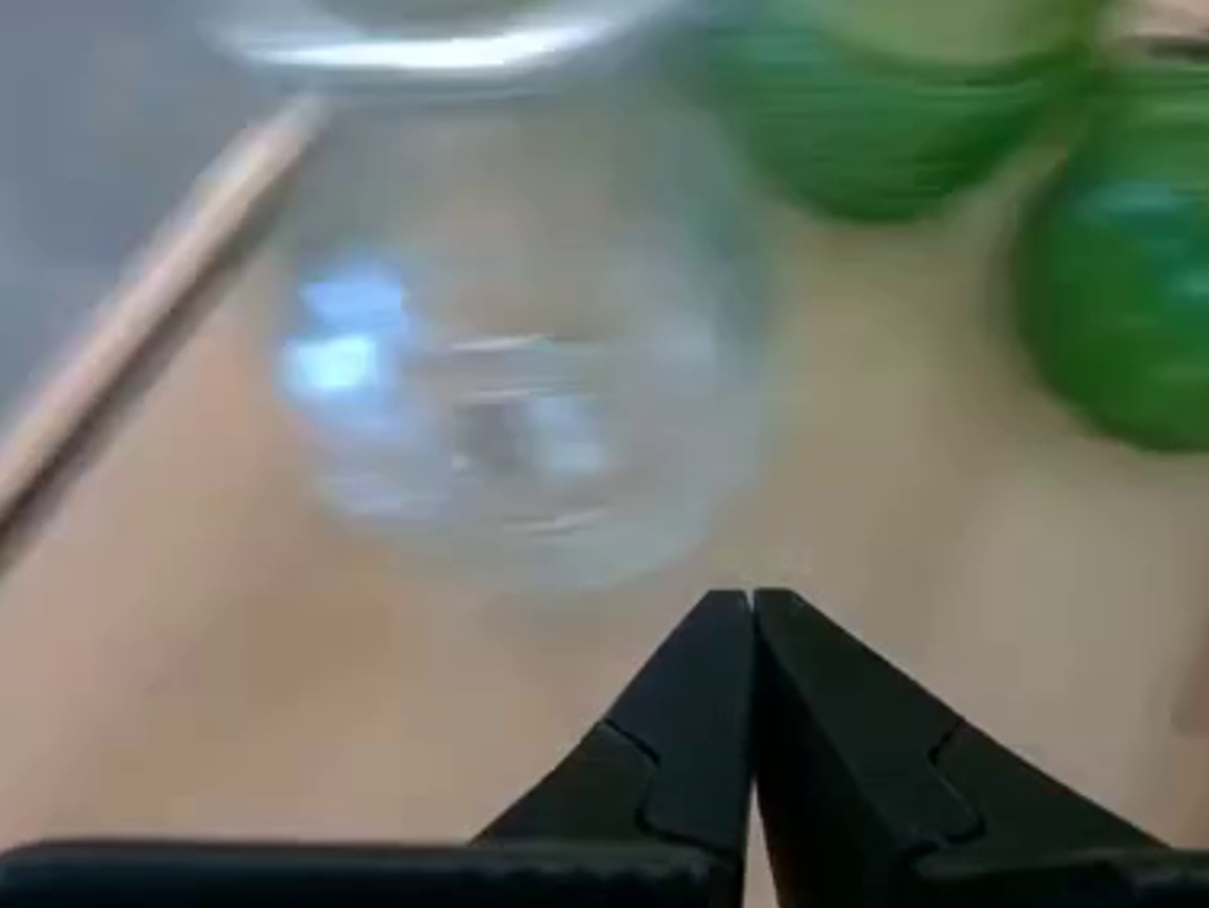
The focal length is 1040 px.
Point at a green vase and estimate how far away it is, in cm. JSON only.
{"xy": [909, 27], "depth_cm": 16.6}
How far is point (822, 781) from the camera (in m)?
0.07
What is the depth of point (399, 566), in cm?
18.3
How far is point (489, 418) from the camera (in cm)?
19.1
